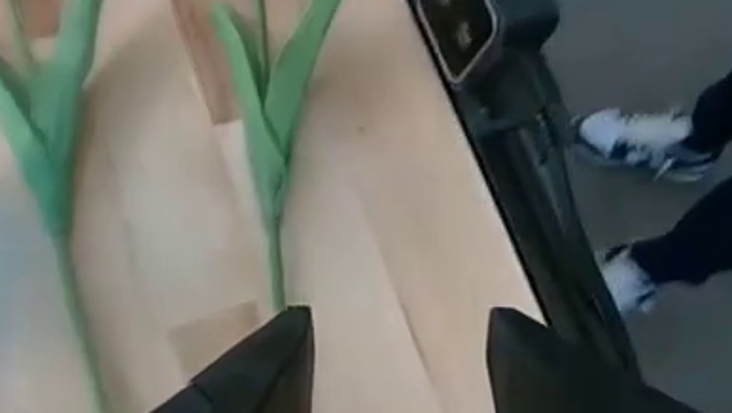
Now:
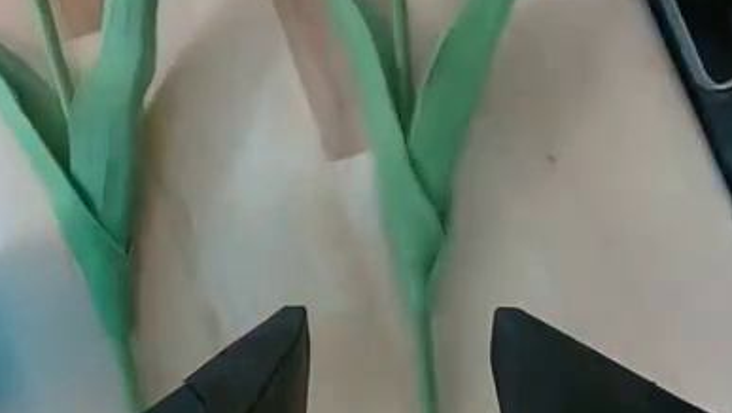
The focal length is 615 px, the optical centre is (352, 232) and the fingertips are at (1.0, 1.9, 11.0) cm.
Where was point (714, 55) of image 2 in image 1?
[451, 61]
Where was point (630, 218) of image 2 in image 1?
[412, 165]
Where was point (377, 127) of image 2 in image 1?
[246, 105]
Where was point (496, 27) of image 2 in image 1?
[320, 39]
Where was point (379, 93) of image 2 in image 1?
[246, 80]
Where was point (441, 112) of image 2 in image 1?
[286, 92]
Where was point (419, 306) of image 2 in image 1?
[271, 216]
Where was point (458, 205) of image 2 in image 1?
[298, 152]
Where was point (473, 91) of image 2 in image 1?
[306, 79]
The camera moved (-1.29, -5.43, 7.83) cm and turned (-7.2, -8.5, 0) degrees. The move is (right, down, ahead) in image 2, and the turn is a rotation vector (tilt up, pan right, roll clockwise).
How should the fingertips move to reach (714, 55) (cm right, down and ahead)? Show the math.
Same point in image 1: (451, 61)
Lens distortion: small
With the camera's turn undone = (451, 61) rotated by (7.2, 8.5, 0) degrees = (555, -34)
Parallax in x = 555 − 714 = -159 px
Pixels from centre = 555 − 352 = 203 px
Depth = (focal length × move right − pixels from centre × move ahead) ÷ parallax = (615 × (-1.29) − 203 × 7.83) ÷ (-159) = (-793.35 − 1589.49) ÷ (-159) = -2382.84 ÷ (-159) = 15.0 cm
Right of the camera = (x − centre x) × depth ÷ focal length = (714 − 352) × 15.0 ÷ 615 = 8.8 cm
Down from the camera = (y − centre y) × depth ÷ focal length = (55 − 232) × 15.0 ÷ 615 = -4.3 cm
From the fingertips = (right, down, depth) − fingertips = (8.8, -4.3, 15.0) − (1.0, 1.9, 11.0) = (7.8, -6.2, 4.0) cm
Would closing now pinch that exact spot? no
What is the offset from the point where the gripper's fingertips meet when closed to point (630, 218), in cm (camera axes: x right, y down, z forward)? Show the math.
Same point in image 1: (412, 165)
Lens distortion: small
With the camera's turn undone = (412, 165) rotated by (7.2, 8.5, 0) degrees = (509, 82)
Parallax in y = 82 − 218 = -136 px
Pixels from centre = 82 − 232 = -150 px
Depth = (focal length × move down − pixels from centre × move ahead) ÷ parallax = (615 × (-5.43) − (-150) × 7.83) ÷ (-136) = (-3339.45 − (-1174.5)) ÷ (-136) = -2164.95 ÷ (-136) = 15.9 cm
Right of the camera = (x − centre x) × depth ÷ focal length = (630 − 352) × 15.9 ÷ 615 = 7.2 cm
Down from the camera = (y − centre y) × depth ÷ focal length = (218 − 232) × 15.9 ÷ 615 = -0.4 cm
From the fingertips = (right, down, depth) − fingertips = (7.2, -0.4, 15.9) − (1.0, 1.9, 11.0) = (6.2, -2.3, 4.9) cm
Would closing now pinch that exact spot? no
